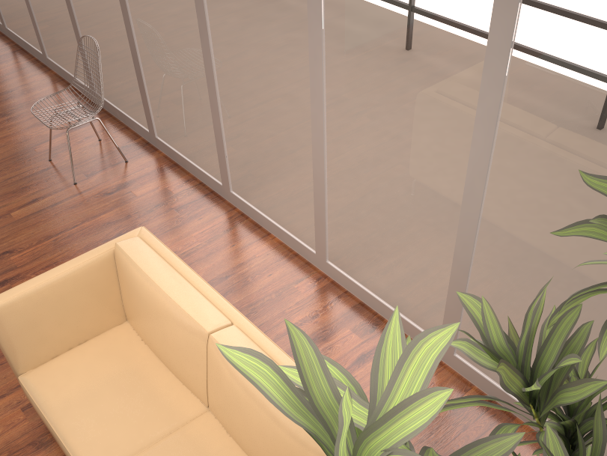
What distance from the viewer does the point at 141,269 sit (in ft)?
9.84

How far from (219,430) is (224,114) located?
220 centimetres

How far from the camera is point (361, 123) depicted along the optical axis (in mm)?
3266

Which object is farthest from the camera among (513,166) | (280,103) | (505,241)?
(280,103)

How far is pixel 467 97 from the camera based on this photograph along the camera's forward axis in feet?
8.82

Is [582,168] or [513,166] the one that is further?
[513,166]

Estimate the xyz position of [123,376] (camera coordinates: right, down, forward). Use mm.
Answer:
(-845, 693, 3036)

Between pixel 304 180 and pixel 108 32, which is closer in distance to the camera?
pixel 304 180

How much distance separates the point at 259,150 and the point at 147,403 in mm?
1828

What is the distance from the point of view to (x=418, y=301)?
3.51 metres

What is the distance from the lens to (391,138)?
314 centimetres

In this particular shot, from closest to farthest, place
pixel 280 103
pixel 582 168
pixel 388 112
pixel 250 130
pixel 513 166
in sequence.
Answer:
pixel 582 168
pixel 513 166
pixel 388 112
pixel 280 103
pixel 250 130

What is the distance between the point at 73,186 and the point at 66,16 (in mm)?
1591

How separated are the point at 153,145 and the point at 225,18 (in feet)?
6.24

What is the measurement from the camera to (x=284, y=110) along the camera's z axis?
3753 mm

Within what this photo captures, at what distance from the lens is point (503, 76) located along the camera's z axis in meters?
2.51

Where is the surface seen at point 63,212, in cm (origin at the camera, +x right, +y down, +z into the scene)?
(-174, -11, 481)

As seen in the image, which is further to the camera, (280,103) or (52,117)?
(52,117)

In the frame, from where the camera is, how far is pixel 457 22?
2.58 metres

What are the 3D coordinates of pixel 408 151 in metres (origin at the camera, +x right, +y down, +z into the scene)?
(0.48, -0.34, 3.09)

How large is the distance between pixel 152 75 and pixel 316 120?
186 centimetres

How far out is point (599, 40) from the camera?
2.18m

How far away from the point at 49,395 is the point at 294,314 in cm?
148
